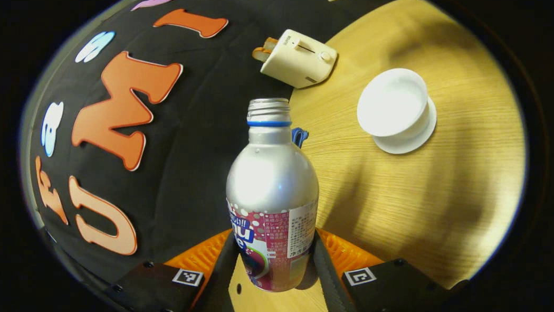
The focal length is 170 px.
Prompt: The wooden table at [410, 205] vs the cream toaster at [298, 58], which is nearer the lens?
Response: The wooden table

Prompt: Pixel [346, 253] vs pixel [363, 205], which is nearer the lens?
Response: Pixel [346, 253]

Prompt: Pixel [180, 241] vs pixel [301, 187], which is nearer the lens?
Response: Pixel [301, 187]

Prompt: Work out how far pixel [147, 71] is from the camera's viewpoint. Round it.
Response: Roughly 33 cm

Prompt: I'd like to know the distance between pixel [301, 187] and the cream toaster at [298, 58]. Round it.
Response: Roughly 36 cm

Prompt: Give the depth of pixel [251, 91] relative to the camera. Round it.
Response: Roughly 46 cm

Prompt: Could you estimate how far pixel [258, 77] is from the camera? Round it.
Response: Roughly 47 cm

